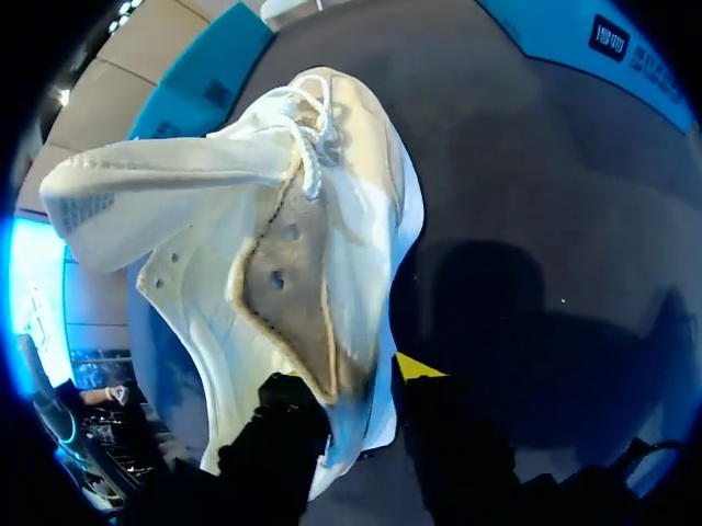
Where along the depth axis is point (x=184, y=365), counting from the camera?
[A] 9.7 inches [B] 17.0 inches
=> A
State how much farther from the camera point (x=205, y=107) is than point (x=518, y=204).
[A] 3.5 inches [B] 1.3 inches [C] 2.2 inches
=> A
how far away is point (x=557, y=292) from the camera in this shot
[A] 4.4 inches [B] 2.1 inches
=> A
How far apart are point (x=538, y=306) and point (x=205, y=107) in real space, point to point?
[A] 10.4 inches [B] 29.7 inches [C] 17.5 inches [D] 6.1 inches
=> C
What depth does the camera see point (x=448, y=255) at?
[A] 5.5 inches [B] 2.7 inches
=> A
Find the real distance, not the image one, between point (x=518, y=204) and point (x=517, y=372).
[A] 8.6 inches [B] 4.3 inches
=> B
